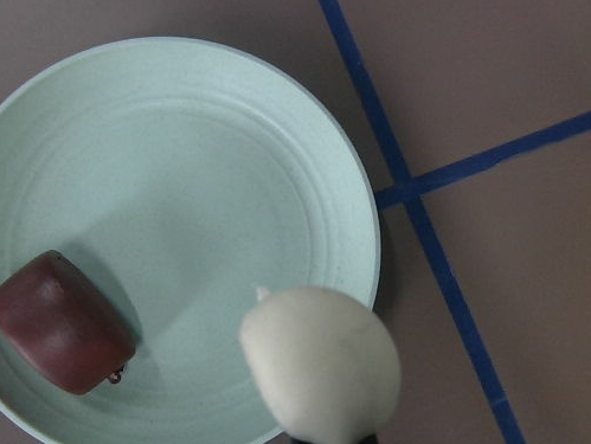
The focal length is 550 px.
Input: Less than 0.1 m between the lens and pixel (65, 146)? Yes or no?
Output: no
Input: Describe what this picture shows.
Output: A pale green plate holding a glossy dark reddish-brown object sits on a brownish surface marked with crossing blue tape lines, with a rounded off-white object in the foreground.
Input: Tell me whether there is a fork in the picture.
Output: No, there isn't.
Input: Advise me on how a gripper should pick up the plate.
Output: Pinch its rim and keep it level.
